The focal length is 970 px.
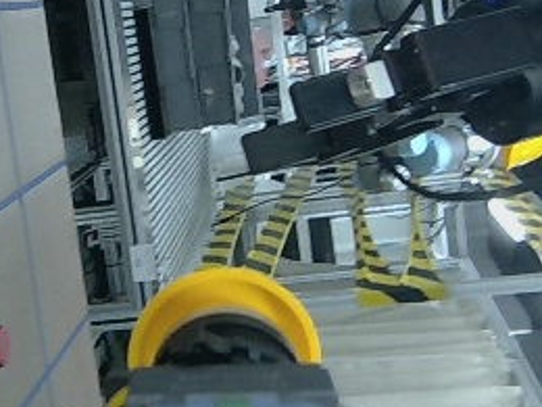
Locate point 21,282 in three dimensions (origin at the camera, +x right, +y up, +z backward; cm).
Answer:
(-30.9, -10.0, -118.6)

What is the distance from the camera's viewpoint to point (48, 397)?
1260mm

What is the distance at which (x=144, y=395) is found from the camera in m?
0.144

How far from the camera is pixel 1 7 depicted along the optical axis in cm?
120.3

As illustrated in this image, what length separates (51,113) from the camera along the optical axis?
4.529 feet

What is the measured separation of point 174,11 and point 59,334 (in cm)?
95.2

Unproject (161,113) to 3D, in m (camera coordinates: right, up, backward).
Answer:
(-0.239, 0.196, -2.101)

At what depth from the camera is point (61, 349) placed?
1.332m

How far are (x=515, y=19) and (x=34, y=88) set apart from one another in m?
0.979

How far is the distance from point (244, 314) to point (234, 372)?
0.028 metres

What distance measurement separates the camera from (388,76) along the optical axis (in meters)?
0.405

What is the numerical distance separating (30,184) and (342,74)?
3.014 feet

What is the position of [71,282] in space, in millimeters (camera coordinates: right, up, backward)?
(-291, -117, -1407)

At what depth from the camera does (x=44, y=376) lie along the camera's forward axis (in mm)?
1249

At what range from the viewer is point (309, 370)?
0.505ft

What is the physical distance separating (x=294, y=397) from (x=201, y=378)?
15 millimetres

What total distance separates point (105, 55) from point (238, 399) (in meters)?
1.795

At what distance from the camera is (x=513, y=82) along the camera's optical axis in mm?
453
